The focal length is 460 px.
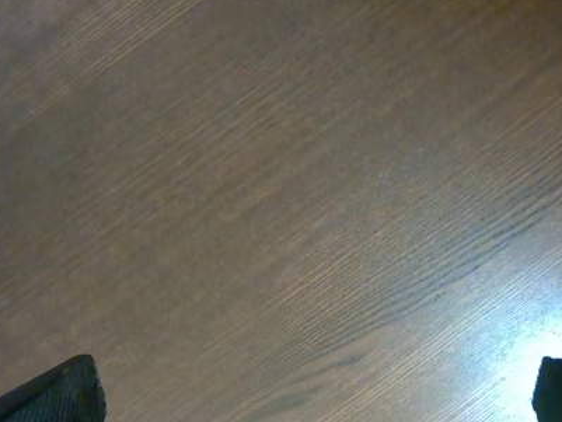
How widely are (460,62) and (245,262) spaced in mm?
212

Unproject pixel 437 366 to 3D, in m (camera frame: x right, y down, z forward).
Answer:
(0.113, 0.111, 0.316)

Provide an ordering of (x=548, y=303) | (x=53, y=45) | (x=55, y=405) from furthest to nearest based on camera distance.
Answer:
(x=53, y=45) > (x=548, y=303) > (x=55, y=405)

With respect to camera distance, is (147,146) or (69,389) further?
(147,146)

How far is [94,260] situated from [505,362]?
30.1 centimetres

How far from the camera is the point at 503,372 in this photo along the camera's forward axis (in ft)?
1.03

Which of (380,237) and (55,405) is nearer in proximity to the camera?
(55,405)

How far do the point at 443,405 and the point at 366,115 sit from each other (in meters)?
0.21

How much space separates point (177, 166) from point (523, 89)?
0.26 m

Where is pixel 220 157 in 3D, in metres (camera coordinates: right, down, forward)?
(-0.042, -0.038, 0.328)

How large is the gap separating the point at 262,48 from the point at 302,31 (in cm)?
3.1

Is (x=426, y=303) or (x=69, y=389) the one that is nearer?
(x=69, y=389)

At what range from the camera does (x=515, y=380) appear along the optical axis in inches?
12.29

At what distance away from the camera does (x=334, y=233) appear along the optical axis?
322mm

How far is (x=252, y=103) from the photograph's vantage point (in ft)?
1.07

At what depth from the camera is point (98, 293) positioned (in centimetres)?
33.0

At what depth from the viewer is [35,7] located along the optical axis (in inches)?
13.29

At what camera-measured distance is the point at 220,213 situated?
1.072 feet

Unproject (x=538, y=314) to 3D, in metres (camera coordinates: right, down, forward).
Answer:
(0.187, 0.075, 0.312)

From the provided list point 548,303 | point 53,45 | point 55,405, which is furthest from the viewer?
point 53,45

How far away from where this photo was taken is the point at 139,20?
13.12 inches

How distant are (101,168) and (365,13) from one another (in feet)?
0.72

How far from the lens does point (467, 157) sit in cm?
31.8
